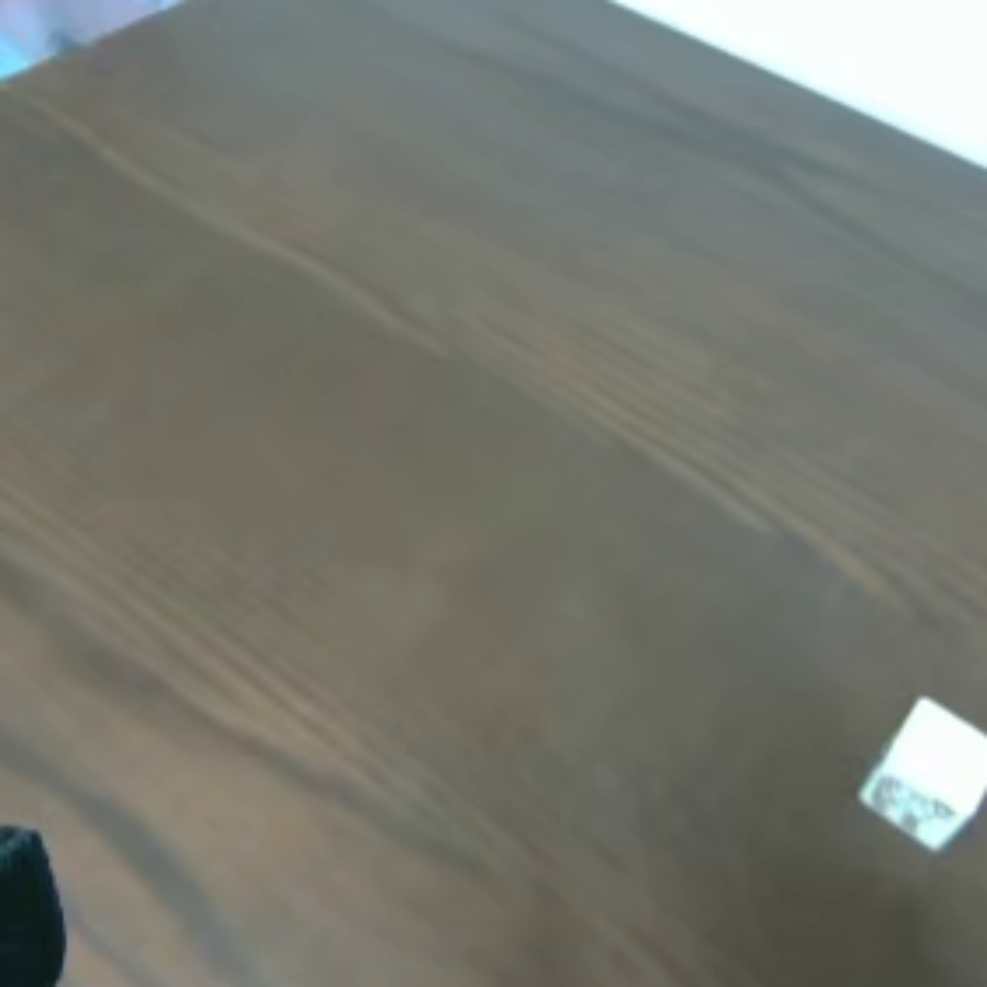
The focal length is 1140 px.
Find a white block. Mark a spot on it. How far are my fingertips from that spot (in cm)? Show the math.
Where the fingertips would meet: pixel (557, 893), depth ≈ 9.5 cm
White block: pixel (929, 782), depth ≈ 35.7 cm
Ahead = object depth − fingertip depth = 35.7 − 9.5 = 26.2 cm
Right of the fingertips ≈ 11.4 cm
Down from the fingertips ≈ 5.8 cm
Total distance = √(ahead² + right² + down²) = √(26.2² + 11.4² + 5.8²) = 29.2 cm
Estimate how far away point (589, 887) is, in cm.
34.7
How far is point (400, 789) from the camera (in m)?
0.36
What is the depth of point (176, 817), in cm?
34.0
